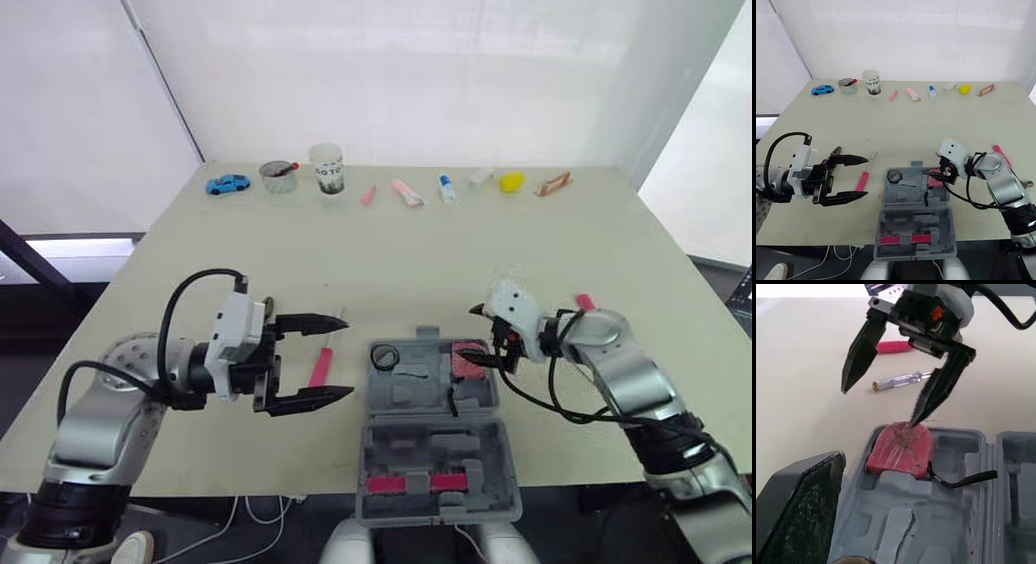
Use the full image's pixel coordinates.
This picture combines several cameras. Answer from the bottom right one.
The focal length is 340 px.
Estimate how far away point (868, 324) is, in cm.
31.4
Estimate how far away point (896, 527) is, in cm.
26.6
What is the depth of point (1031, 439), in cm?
32.9
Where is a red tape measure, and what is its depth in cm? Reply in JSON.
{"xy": [901, 451], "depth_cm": 32.5}
